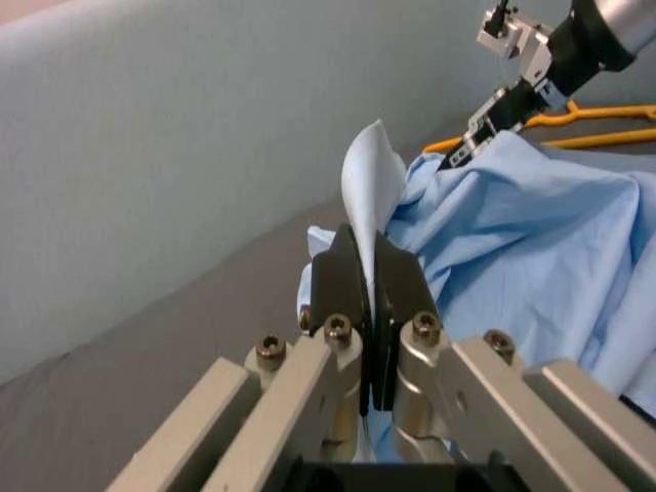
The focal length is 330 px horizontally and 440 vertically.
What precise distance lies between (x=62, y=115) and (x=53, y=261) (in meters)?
0.170

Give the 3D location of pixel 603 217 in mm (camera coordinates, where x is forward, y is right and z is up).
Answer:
(288, 242, 19)

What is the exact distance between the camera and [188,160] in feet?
1.850

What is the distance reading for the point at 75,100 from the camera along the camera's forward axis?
488 mm

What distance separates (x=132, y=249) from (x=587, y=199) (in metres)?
0.617

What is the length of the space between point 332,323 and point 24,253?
0.613 meters

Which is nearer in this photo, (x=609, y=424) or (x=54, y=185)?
(x=609, y=424)

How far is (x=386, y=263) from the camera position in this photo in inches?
4.55

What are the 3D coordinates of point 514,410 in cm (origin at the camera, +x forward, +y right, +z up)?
(6.2, 3.5, -2.3)

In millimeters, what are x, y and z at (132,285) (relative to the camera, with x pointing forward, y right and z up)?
(568, -332, -50)

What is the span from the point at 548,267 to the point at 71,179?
2.067 feet

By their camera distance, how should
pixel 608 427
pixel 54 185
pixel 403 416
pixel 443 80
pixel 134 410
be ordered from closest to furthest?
pixel 608 427
pixel 403 416
pixel 134 410
pixel 54 185
pixel 443 80

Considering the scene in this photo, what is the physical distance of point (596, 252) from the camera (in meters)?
0.279

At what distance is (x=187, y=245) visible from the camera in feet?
1.941

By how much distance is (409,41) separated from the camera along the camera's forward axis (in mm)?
679

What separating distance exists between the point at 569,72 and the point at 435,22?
44.2 cm

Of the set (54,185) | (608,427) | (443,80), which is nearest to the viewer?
(608,427)

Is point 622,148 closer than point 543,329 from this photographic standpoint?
No

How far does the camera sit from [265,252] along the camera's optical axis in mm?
575

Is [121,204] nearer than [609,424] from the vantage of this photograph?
No

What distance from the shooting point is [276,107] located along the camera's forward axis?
604 mm

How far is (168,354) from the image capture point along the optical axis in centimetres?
43.1

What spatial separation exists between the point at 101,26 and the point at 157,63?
0.255ft
